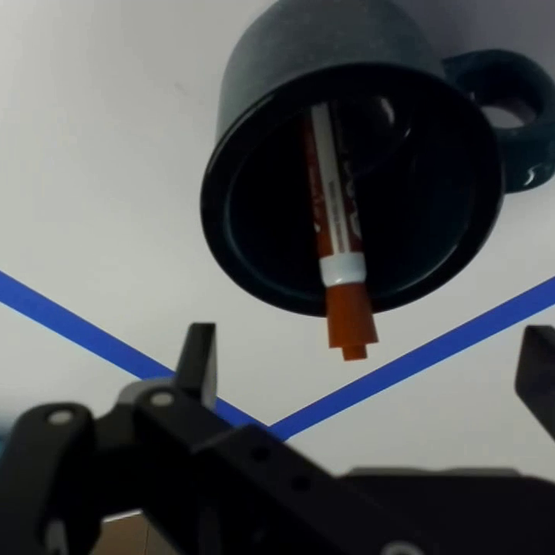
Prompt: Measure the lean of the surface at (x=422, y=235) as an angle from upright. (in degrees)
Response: ~8°

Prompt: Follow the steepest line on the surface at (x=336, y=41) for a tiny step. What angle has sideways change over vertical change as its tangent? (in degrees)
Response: ~4°

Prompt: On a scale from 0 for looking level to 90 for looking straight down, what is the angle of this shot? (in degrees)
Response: ~47°

